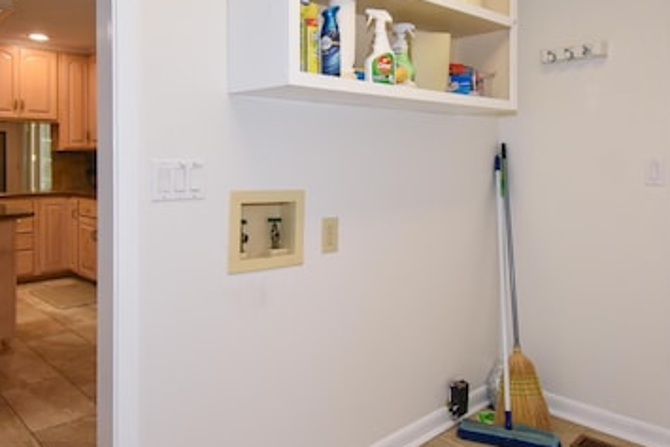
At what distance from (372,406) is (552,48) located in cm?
177

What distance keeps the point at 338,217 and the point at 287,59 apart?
73 cm

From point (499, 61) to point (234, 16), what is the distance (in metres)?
1.26

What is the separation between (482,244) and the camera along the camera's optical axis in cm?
273

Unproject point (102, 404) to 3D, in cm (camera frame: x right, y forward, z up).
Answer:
(-63, 159, -48)

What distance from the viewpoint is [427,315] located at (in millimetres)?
2492

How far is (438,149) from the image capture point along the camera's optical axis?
2.45m

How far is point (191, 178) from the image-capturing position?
164cm

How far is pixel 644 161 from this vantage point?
7.72 ft

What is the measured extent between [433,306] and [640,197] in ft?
3.26

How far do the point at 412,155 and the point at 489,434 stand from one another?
1219 mm

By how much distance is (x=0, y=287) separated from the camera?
3.76m

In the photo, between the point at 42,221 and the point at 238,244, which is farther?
the point at 42,221

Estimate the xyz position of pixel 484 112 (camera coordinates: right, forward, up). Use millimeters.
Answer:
(660, 2472, 496)

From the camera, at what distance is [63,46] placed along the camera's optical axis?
558 centimetres

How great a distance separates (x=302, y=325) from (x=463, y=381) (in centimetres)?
100

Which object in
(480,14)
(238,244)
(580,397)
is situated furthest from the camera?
(580,397)

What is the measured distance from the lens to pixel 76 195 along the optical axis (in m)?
5.89

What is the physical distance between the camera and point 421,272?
2442 millimetres

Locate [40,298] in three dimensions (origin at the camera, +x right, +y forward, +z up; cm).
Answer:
(-263, 519, -66)

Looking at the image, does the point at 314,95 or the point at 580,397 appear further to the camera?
the point at 580,397

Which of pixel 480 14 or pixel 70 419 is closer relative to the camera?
pixel 480 14

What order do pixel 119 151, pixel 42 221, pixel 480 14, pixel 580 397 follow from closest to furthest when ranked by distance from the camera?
pixel 119 151 → pixel 480 14 → pixel 580 397 → pixel 42 221
